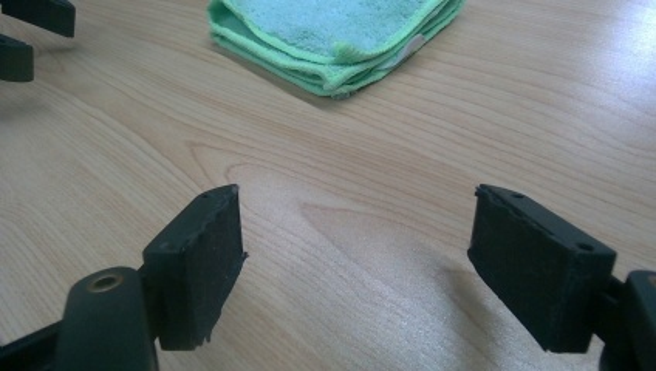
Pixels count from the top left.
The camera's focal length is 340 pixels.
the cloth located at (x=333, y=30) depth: 18.7 cm.
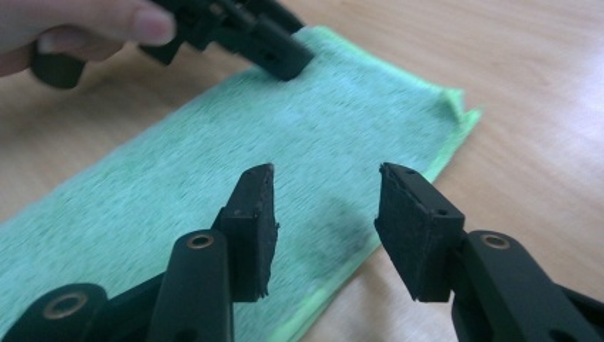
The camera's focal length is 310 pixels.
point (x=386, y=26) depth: 22.5 cm.
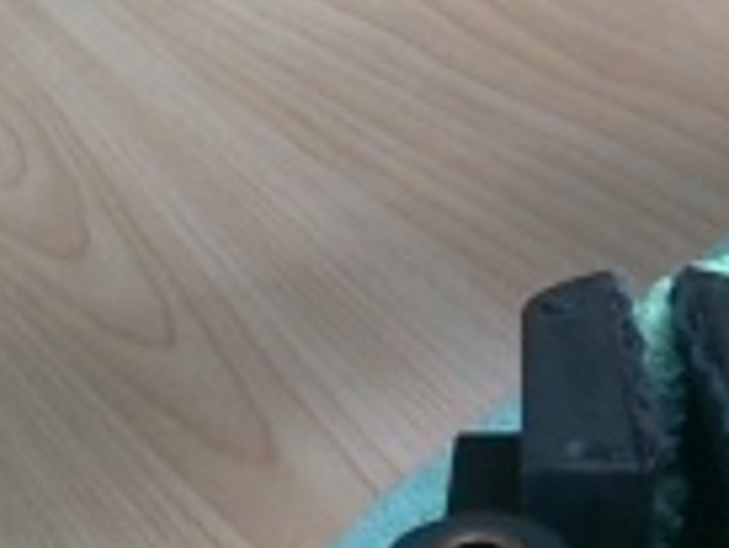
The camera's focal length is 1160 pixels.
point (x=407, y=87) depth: 29.0 cm.
